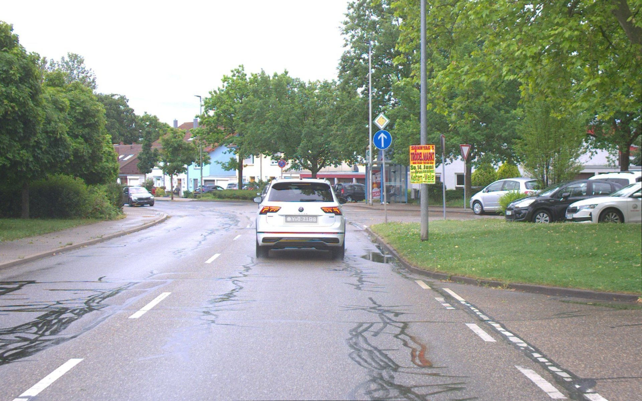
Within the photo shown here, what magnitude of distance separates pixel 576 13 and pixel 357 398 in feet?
59.6

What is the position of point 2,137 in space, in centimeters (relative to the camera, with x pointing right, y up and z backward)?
(-739, 137, -2672)

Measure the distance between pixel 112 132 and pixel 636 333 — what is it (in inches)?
1248

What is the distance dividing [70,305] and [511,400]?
781cm

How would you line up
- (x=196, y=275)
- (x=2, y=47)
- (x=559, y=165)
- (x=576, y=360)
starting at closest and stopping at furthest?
(x=576, y=360), (x=196, y=275), (x=2, y=47), (x=559, y=165)

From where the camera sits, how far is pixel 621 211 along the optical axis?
31705mm

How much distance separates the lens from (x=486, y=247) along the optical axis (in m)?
22.7

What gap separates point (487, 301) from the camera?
1566 centimetres

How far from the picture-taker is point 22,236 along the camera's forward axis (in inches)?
1208

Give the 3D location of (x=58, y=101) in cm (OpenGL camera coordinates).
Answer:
(-786, 287, -3461)

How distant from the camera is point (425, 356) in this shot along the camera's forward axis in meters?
10.6

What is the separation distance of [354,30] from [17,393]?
62510mm

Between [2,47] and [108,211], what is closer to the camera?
[2,47]

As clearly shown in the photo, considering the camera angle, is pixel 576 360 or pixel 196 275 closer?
pixel 576 360

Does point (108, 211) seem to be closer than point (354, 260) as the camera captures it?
No

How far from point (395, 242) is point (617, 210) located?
25.2ft

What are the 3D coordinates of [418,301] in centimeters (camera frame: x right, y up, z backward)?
(134, -140, -1541)

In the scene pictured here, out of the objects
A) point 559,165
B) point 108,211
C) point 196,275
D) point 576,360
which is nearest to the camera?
point 576,360

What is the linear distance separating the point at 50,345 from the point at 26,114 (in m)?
17.0

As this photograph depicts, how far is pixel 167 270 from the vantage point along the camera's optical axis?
2019cm

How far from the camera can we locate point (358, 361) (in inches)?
399

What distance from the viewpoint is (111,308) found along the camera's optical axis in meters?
14.3

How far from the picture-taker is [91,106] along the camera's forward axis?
39939mm
